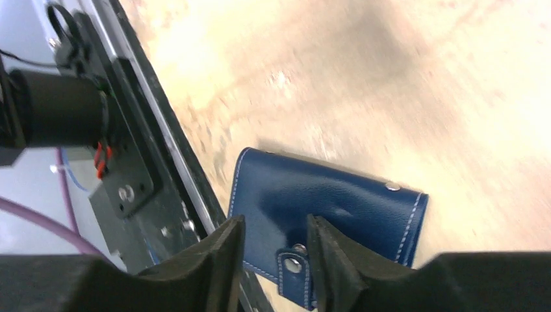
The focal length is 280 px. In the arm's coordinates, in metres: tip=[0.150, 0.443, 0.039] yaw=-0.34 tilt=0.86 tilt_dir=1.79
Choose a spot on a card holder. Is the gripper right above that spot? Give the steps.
Card holder: at (331, 195)
Where the gripper would land: (289, 222)
Error right in the picture ≈ 0.025 m
Error up in the picture ≈ 0.016 m
Picture right, in the arm's axes = (cos(yaw), sin(yaw)) = (cos(-0.34), sin(-0.34)) = (0.943, -0.333)
Picture up, in the arm's axes = (-sin(yaw), cos(yaw)) = (0.333, 0.943)
Move = error right × picture right + error up × picture up = 0.025 × (0.943, -0.333) + 0.016 × (0.333, 0.943) = (0.029, 0.007) m
Target = tip + move = (0.150, 0.443) + (0.029, 0.007) = (0.179, 0.450) m
Distance to move = √(0.029² + 0.007²) = 0.030 m
Lined up (within 0.02 m)? 0.030 ≥ 0.02, so no
